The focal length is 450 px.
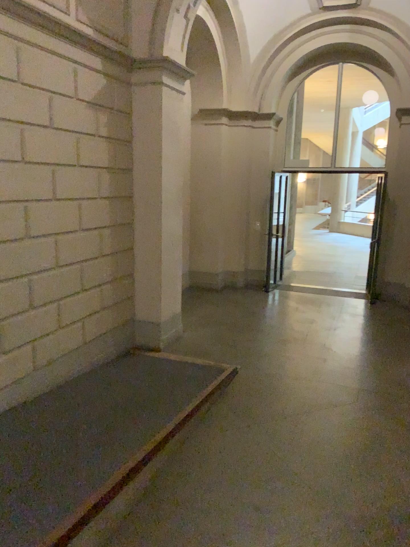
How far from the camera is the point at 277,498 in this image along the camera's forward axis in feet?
9.23

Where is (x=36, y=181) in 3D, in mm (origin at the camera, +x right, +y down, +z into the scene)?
(-1306, -695, 3500)

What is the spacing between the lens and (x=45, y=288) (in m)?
3.72

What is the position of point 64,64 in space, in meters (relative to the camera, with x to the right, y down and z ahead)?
(-1.16, -1.70, 3.71)

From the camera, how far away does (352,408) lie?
397 centimetres

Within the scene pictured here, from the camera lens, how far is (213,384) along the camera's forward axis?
13.5 ft

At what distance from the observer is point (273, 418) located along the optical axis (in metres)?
3.76

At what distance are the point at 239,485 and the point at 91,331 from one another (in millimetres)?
2165

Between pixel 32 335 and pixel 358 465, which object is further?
pixel 32 335

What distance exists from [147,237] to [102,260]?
24.7 inches

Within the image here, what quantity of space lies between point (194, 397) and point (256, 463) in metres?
0.83

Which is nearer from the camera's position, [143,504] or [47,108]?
[143,504]

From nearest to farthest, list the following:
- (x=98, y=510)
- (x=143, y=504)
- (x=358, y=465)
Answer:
(x=98, y=510), (x=143, y=504), (x=358, y=465)

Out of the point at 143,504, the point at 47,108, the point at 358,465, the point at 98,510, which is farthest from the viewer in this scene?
the point at 47,108

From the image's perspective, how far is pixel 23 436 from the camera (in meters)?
3.05

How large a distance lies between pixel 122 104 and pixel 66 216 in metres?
1.45

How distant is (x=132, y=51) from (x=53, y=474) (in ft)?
12.6

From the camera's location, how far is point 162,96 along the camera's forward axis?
478 cm

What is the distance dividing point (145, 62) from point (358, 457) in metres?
4.05

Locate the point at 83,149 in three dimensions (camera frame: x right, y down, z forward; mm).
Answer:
(-1090, -1086, 4039)

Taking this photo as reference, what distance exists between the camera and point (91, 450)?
9.52 feet

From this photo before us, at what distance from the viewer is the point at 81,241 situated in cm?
413

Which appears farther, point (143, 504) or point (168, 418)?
point (168, 418)
